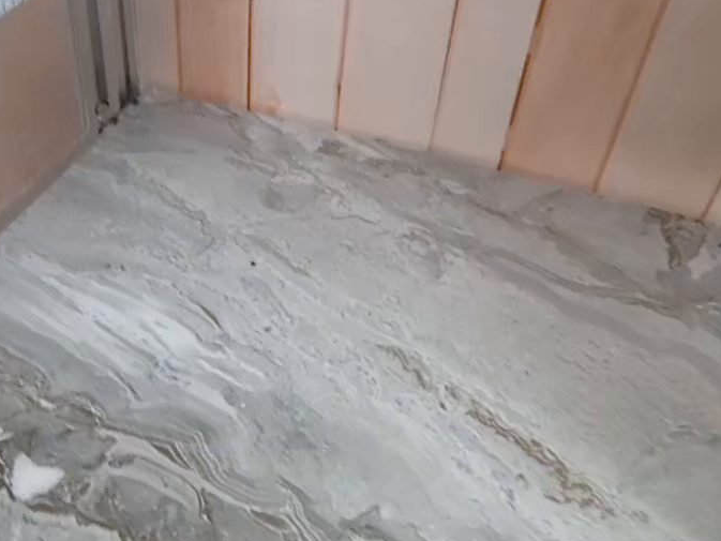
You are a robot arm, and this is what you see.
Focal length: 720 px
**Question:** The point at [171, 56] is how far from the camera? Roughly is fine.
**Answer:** 54 cm

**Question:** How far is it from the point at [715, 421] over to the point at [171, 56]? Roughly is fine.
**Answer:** 42 cm

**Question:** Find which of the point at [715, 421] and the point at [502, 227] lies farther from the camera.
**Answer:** the point at [502, 227]

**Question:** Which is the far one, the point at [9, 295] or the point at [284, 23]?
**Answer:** the point at [284, 23]

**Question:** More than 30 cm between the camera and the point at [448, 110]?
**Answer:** yep

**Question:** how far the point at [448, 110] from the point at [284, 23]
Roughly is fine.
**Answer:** 12 cm

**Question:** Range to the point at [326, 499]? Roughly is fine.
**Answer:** 28 cm

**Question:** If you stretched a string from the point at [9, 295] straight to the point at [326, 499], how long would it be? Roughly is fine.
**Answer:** 19 cm

